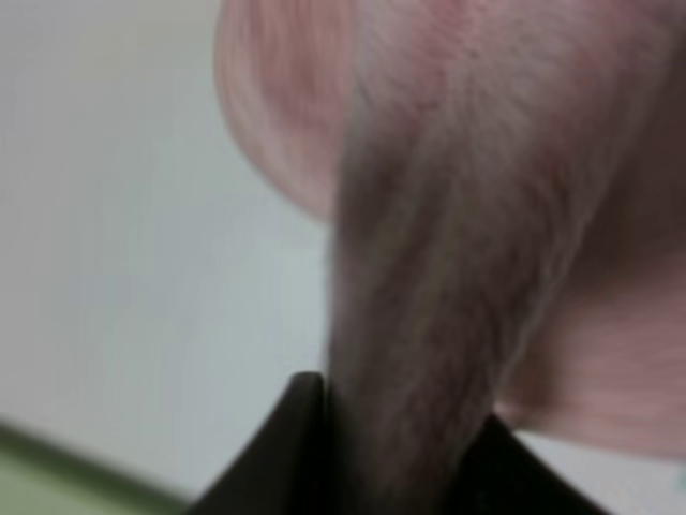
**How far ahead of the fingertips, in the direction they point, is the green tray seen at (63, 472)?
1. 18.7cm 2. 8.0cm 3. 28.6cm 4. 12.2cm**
4

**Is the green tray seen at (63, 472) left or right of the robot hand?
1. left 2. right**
1

